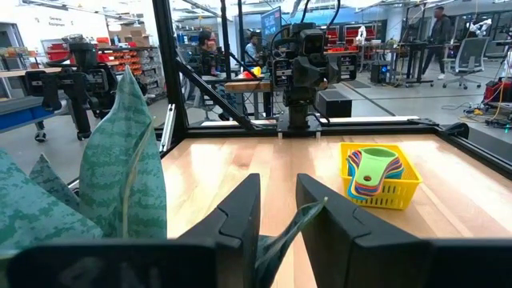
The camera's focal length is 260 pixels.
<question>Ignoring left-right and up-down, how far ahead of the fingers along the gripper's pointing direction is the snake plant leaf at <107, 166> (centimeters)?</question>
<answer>6.0 cm</answer>
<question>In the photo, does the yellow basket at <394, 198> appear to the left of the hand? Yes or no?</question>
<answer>no</answer>
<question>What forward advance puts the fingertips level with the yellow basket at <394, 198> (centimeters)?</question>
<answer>23.4 cm</answer>
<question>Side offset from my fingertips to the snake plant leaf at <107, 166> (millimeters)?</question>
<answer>109 mm to the left</answer>
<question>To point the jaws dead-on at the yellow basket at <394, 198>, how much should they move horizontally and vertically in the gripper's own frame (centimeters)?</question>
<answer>19.3 cm to the right, then 15.3 cm down</answer>
